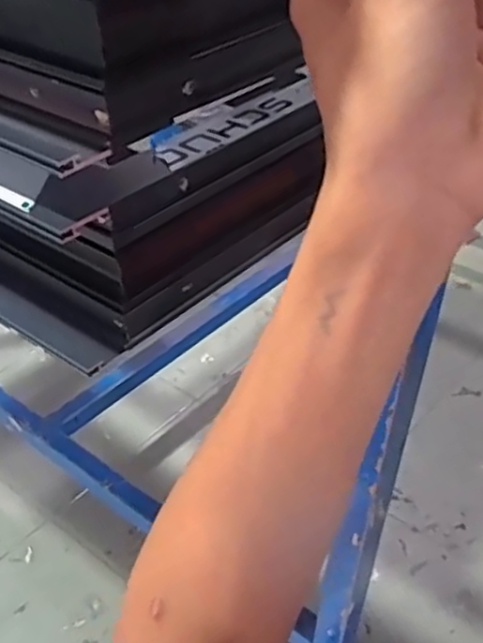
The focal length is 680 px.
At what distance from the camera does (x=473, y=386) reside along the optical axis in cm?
146.6

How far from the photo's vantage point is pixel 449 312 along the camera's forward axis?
164.5cm

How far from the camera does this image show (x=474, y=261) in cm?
186.0

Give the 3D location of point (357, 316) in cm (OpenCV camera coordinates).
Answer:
(3.8, -0.1, 22.7)

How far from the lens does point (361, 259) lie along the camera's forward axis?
0.223m

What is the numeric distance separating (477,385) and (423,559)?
48.7 cm

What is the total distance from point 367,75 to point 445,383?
1354 millimetres

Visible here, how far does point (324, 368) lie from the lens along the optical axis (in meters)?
0.230

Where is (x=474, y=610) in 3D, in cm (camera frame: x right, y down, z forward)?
(36.1, 45.1, 102.4)

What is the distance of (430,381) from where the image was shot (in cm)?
147.7

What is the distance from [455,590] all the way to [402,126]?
1.020 meters

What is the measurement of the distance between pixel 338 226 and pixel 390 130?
0.032 metres

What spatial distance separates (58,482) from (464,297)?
104.9cm

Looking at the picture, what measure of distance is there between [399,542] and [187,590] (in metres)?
0.966

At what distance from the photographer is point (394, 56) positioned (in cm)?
20.1

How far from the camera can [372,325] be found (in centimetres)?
22.9

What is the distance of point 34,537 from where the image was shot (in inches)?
45.63

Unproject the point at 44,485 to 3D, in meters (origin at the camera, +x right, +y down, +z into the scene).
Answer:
(-0.374, 0.313, 1.257)
